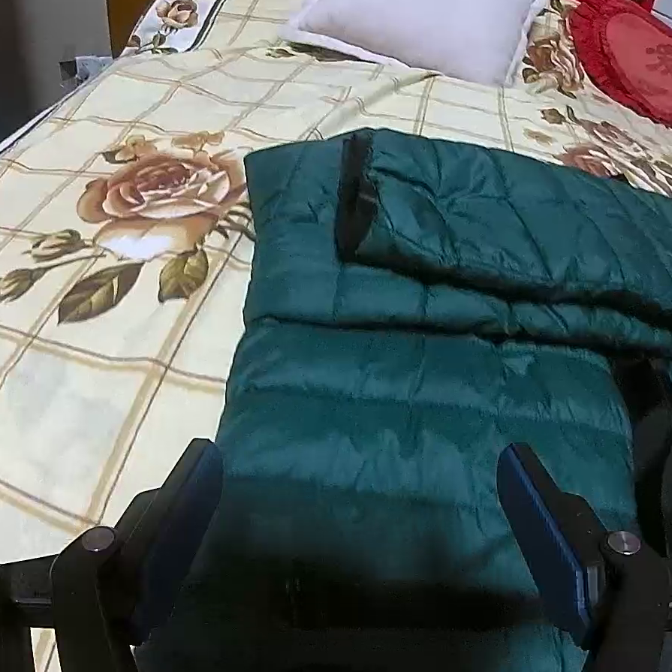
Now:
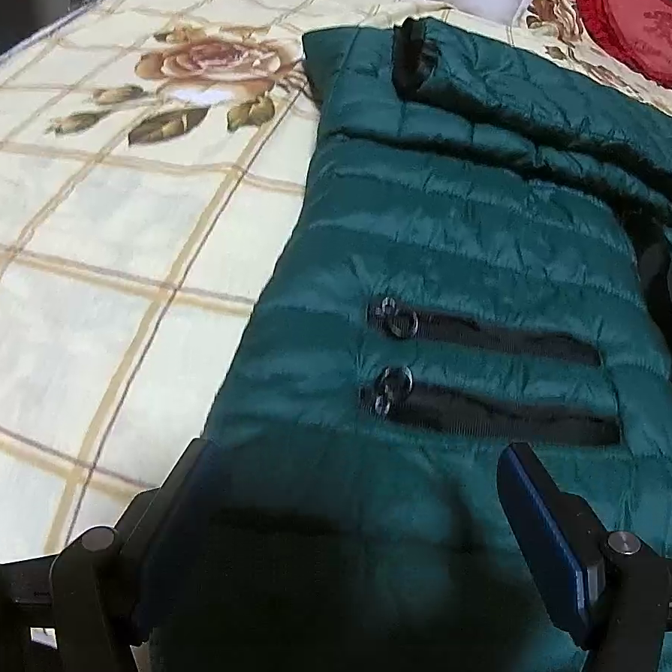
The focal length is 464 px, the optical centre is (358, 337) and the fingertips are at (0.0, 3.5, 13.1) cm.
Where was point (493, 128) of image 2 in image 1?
[453, 291]
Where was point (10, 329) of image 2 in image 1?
out of view
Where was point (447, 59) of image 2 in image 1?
[389, 208]
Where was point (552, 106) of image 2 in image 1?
[530, 249]
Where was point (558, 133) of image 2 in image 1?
[536, 288]
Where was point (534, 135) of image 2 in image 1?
[505, 293]
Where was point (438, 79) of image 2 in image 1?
[379, 238]
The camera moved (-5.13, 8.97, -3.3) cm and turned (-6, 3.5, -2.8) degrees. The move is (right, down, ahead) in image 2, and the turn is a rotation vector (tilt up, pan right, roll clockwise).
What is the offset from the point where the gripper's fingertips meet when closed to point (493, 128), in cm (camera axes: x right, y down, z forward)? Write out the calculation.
Same point in image 1: (453, 291)
Lens distortion: too large to triangulate
Depth ≈ 27.4 cm
Right of the camera ≈ 8.9 cm
Down from the camera ≈ -13.7 cm
Offset = (right, down, depth) - fingertips = (8.9, -13.7, 27.4) - (0.0, 3.5, 13.1) = (8.9, -17.2, 14.3) cm
Between the fingers? no
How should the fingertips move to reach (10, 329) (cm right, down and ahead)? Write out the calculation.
Same point in image 1: out of view, so can't triangulate
Depth ≈ 18.6 cm
Right of the camera ≈ -17.6 cm
Down from the camera ≈ -0.4 cm
Offset = (right, down, depth) - fingertips = (-17.6, -0.4, 18.6) - (0.0, 3.5, 13.1) = (-17.6, -3.9, 5.5) cm
Between the fingers? no
